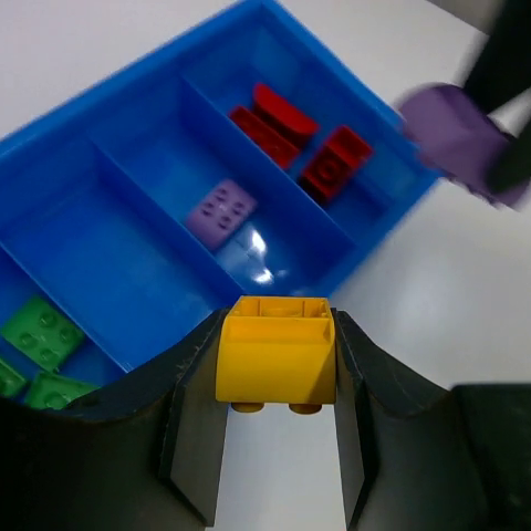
The green lego at pixel x=39, y=331 sits 27.1 cm from the camera.
Of the blue bin at pixel x=66, y=215 and the yellow brick at pixel x=278, y=340, the more remote from the camera is the blue bin.
The width of the red curved lego at pixel x=292, y=124 is 2.4 cm.
The distance from the camera to the red curved lego at pixel x=292, y=124 is 35.5 cm.
